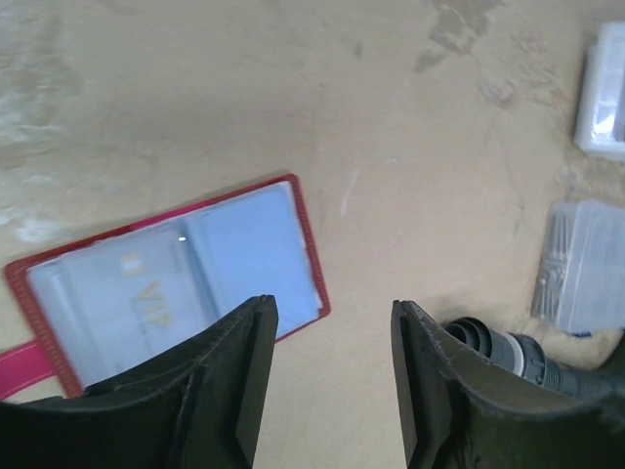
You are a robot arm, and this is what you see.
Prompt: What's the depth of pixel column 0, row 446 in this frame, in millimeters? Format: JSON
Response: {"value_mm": 39}

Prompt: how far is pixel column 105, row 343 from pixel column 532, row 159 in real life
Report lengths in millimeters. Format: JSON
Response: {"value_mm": 389}

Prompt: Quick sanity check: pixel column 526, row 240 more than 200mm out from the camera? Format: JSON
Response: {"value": true}

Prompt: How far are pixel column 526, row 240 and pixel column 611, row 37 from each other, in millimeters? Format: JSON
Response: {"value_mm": 210}

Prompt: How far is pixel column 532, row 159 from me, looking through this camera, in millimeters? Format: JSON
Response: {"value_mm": 396}

